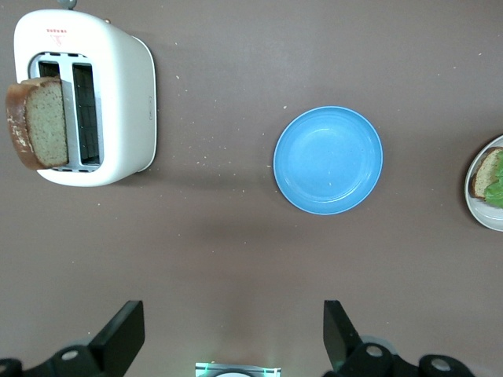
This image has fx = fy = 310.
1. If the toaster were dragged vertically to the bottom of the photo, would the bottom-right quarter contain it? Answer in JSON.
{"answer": "no"}
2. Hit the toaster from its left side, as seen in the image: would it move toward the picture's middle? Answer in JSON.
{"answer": "yes"}
